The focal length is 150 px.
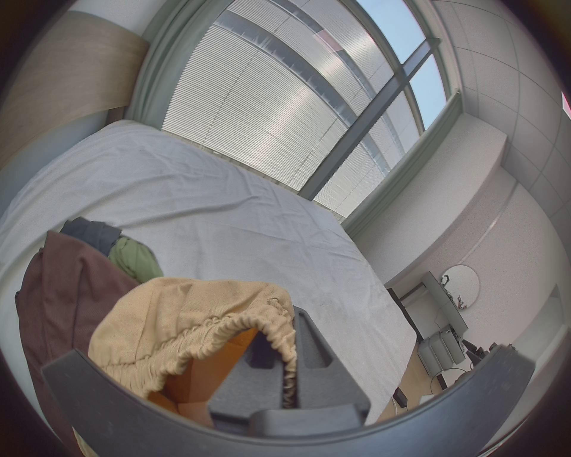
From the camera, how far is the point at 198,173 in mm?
629

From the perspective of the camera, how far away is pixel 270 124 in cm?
101.6

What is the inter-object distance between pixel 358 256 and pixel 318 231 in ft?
1.488

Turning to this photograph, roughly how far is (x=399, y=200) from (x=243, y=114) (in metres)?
2.083

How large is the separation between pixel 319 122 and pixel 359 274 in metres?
1.221

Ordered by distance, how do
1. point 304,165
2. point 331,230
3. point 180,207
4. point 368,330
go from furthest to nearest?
point 304,165
point 331,230
point 368,330
point 180,207

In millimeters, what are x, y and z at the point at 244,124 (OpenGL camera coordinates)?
(-292, 745, -953)

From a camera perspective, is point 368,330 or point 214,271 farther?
point 368,330

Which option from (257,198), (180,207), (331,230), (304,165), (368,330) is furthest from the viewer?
(304,165)

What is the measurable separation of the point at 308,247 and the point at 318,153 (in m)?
1.008

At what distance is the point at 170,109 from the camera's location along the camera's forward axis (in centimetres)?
68.2

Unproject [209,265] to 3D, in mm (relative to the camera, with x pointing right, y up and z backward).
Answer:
(-192, -94, -362)

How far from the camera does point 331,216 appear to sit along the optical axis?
5.159ft

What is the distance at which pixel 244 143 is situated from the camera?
41.27 inches

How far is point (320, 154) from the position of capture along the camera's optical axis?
1352mm

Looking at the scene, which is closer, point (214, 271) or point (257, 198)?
point (214, 271)

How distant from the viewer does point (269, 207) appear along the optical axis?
820mm

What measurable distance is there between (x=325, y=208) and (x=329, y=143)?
0.713 meters

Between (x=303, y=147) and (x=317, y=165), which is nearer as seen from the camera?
(x=303, y=147)

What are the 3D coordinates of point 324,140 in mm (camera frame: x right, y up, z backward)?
(360, 797, -1263)

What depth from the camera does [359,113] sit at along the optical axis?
1155 mm

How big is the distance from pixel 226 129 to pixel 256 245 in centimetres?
91.0

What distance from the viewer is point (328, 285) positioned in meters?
0.616
